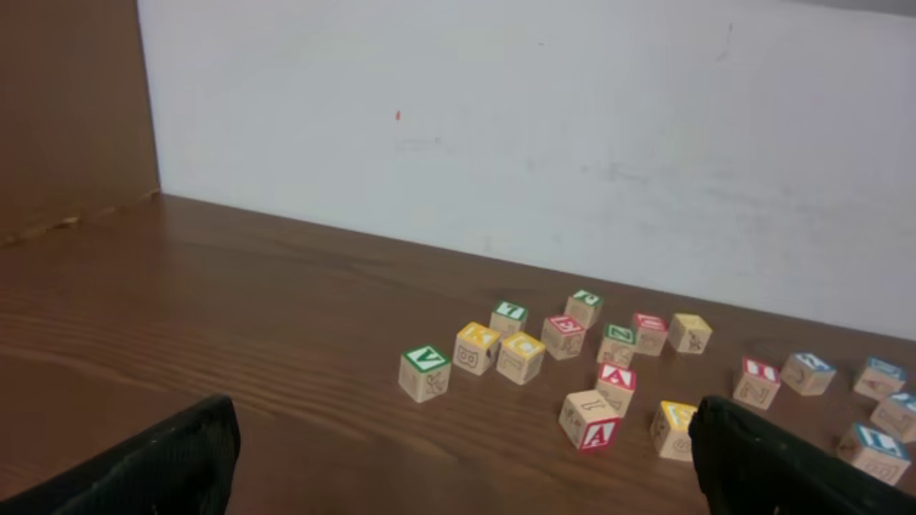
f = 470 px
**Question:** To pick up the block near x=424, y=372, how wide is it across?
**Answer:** About 0.040 m.

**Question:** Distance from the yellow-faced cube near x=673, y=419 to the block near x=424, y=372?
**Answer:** About 0.191 m.

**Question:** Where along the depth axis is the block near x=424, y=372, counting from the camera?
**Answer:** About 0.358 m.

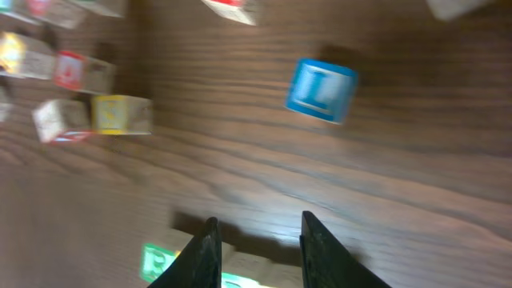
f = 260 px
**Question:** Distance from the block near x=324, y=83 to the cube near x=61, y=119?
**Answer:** About 0.218 m.

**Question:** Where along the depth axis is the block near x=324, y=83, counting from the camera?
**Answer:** About 0.142 m.

